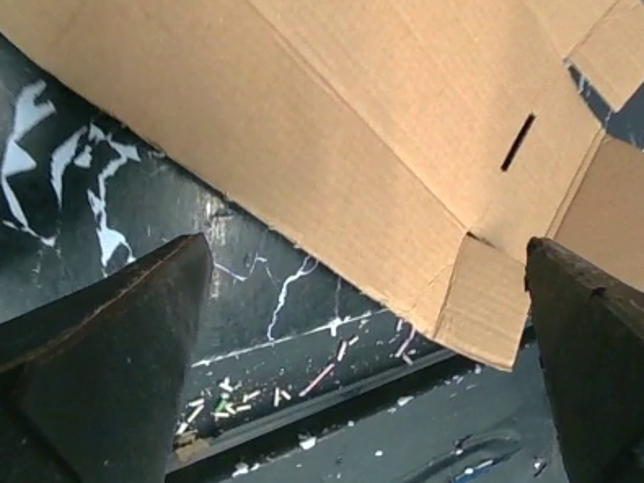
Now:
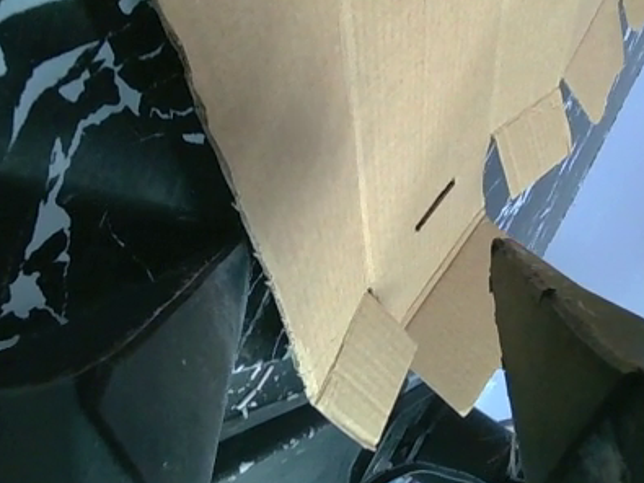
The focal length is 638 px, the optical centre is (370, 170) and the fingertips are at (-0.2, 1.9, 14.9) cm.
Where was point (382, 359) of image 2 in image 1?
[498, 291]
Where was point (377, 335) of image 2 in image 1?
[487, 270]
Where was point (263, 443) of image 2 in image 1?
[422, 380]
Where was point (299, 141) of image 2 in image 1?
[274, 138]
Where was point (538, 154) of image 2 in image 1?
[631, 59]
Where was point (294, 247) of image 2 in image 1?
[314, 216]
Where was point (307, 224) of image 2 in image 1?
[323, 195]
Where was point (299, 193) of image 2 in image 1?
[298, 175]
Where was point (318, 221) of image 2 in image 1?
[339, 190]
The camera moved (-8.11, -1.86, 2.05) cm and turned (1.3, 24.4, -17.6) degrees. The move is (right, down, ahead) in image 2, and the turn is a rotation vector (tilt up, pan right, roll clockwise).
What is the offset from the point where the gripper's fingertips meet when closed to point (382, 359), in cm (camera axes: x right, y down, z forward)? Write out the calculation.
Same point in image 1: (498, 291)
Lens distortion: small
Without the rotation = (498, 291) rotated by (-1.3, -24.4, 17.6) degrees = (180, 300)
Parallax in x = 180 - 382 = -202 px
Pixels from centre = 180 - 370 = -190 px
Depth = (focal length × move right - pixels from centre × move ahead) / parallax = (638 × (-8.11) - (-190) × 2.05) / (-202) = (-5174.18 - (-389.5)) / (-202) = -4784.68 / (-202) = 23.7 cm
Right of the camera = (x - centre x) × depth / focal length = (382 - 370) × 23.7 / 638 = 0.4 cm
Down from the camera = (y - centre y) × depth / focal length = (359 - 170) × 23.7 / 638 = 7.0 cm
Offset = (right, down, depth) - fingertips = (0.4, 7.0, 23.7) - (-0.2, 1.9, 14.9) = (0.6, 5.1, 8.8) cm
Would the fingertips close on that exact spot? no
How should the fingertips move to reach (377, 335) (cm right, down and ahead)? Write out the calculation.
Same point in image 1: (487, 270)
Lens distortion: small
Without the rotation = (487, 270) rotated by (-1.3, -24.4, 17.6) degrees = (175, 276)
Parallax in x = 175 - 377 = -202 px
Pixels from centre = 175 - 370 = -195 px
Depth = (focal length × move right - pixels from centre × move ahead) / parallax = (638 × (-8.11) - (-195) × 2.05) / (-202) = (-5174.18 - (-399.75)) / (-202) = -4774.43 / (-202) = 23.6 cm
Right of the camera = (x - centre x) × depth / focal length = (377 - 370) × 23.6 / 638 = 0.3 cm
Down from the camera = (y - centre y) × depth / focal length = (335 - 170) × 23.6 / 638 = 6.1 cm
Offset = (right, down, depth) - fingertips = (0.3, 6.1, 23.6) - (-0.2, 1.9, 14.9) = (0.5, 4.2, 8.7) cm
Would the fingertips close on that exact spot? no
